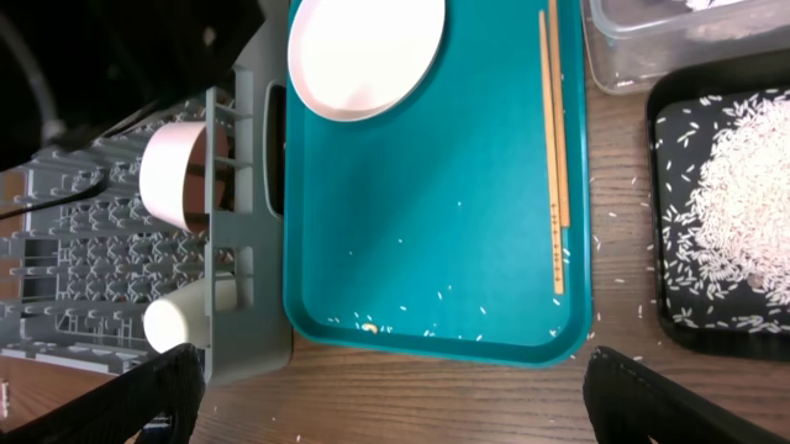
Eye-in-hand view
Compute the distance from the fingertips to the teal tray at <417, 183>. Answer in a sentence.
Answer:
Right now, the teal tray at <417, 183> is 0.302 m from the gripper tips.
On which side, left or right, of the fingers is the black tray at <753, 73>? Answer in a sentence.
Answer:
The black tray at <753, 73> is positioned to the gripper's right.
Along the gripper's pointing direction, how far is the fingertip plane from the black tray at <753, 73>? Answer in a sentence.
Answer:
The forward offset of the black tray at <753, 73> from the gripper's fingertips along the gripper's axis is 0.209 m.
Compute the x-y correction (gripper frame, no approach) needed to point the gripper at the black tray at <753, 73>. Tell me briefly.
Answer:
Move the gripper 0.238 m right and 0.051 m up.
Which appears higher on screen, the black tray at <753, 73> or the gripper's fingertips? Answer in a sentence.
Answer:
The black tray at <753, 73> is higher in the picture.
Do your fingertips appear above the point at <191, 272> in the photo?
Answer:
No.
